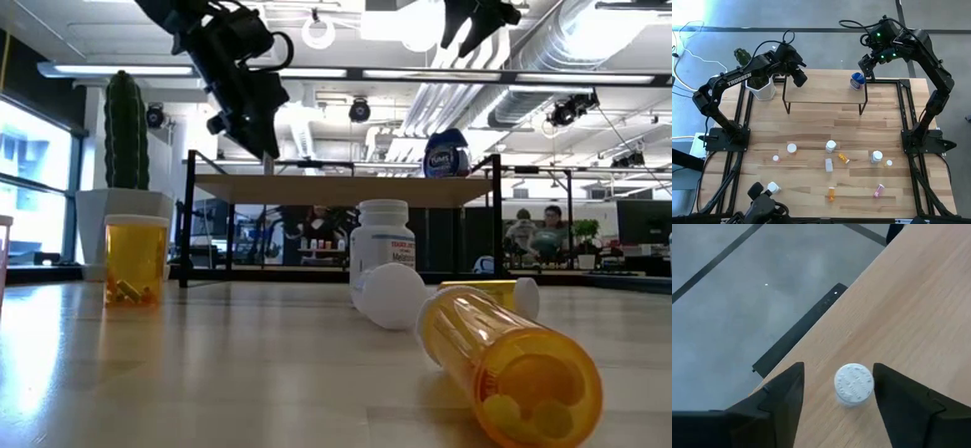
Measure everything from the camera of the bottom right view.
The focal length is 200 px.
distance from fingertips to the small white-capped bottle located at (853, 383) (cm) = 2
